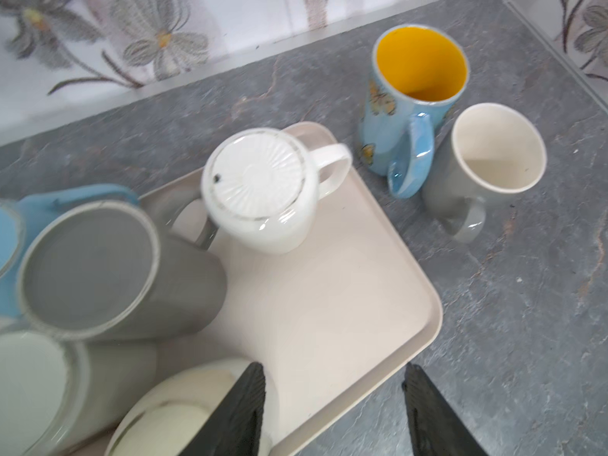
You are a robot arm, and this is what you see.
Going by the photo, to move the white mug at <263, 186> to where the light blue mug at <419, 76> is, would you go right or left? Right
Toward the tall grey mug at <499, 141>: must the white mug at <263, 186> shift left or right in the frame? Right
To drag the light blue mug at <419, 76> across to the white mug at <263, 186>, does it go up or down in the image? Down
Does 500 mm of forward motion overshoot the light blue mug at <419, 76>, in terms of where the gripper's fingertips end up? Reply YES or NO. YES
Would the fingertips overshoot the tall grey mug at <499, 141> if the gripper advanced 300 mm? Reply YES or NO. YES
